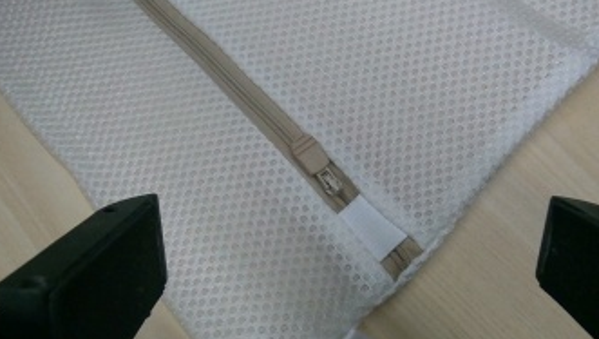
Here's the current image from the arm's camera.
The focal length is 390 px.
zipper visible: Yes.
